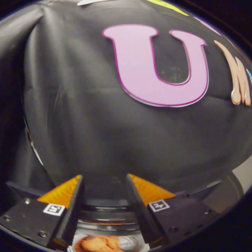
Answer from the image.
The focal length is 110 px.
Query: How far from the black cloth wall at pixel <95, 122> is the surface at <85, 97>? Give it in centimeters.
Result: 9.3 cm
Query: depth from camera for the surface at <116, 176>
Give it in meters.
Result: 0.388 m
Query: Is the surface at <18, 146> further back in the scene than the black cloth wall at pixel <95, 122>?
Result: no
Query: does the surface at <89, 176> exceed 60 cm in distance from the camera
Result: no
